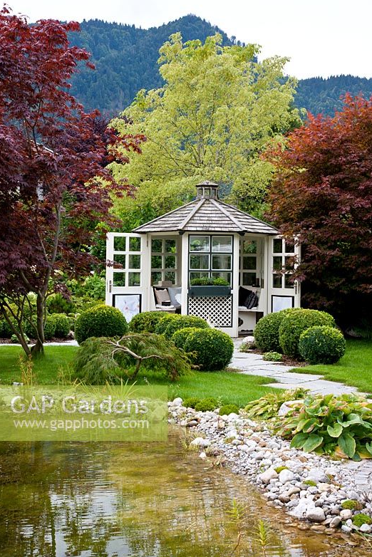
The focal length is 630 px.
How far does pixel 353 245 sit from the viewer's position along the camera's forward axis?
41.2ft

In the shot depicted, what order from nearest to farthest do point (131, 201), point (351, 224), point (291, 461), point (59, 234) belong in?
point (291, 461), point (59, 234), point (351, 224), point (131, 201)

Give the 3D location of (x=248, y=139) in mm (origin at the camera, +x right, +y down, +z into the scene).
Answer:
(1902, -4249, 19293)

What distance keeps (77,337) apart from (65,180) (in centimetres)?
309

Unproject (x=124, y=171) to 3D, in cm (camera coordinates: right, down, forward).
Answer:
(-181, -315, 1861)

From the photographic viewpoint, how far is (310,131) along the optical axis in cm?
1289

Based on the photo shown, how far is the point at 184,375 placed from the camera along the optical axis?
8125 millimetres

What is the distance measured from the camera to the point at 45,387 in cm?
737

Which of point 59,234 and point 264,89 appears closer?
point 59,234

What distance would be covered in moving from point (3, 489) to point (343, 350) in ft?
20.6

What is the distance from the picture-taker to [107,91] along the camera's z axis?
4679 centimetres

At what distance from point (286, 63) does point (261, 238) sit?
10181 millimetres

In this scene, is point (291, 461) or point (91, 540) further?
point (291, 461)

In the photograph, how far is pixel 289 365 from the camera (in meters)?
9.57

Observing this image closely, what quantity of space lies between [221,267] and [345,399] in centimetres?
761

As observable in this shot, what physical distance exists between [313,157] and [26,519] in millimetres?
10043

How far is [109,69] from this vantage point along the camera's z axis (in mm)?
48201

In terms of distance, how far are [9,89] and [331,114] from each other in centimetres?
3082

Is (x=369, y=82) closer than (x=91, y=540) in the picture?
No

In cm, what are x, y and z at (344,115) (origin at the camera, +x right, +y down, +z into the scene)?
(319, -329, 1271)

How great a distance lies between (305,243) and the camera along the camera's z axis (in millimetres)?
12901

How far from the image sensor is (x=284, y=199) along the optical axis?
43.8 feet

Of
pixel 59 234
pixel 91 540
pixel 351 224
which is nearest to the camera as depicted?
pixel 91 540
